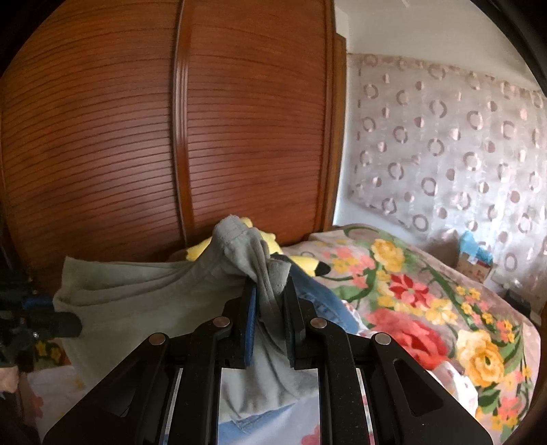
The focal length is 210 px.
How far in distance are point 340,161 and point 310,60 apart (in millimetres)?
1302

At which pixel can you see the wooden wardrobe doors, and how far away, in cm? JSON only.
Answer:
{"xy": [171, 137], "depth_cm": 58.0}

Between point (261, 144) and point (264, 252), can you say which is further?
point (261, 144)

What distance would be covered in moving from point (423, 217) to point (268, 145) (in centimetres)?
144.1

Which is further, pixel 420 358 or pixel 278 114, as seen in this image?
pixel 278 114

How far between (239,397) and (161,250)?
697 millimetres

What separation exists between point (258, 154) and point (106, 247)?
646mm

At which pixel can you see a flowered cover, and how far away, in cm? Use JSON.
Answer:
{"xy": [427, 301], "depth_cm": 64.4}

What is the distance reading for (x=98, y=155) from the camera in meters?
0.451

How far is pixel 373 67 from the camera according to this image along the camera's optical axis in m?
1.278

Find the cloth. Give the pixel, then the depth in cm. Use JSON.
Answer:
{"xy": [137, 294], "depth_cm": 13.9}

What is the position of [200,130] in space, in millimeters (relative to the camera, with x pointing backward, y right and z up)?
(-596, -214, 305)

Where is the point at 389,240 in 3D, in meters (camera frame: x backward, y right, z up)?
(-1.022, 0.672, -0.076)

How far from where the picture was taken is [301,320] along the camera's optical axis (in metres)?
0.078

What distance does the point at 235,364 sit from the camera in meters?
0.063

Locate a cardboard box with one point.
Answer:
(474, 264)

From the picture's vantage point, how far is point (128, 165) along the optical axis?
52.7cm

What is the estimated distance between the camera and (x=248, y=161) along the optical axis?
74.6 cm

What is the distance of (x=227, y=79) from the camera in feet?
1.873

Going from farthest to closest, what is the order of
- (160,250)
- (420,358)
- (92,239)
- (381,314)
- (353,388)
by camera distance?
(160,250), (381,314), (92,239), (420,358), (353,388)

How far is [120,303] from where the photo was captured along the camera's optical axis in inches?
5.06
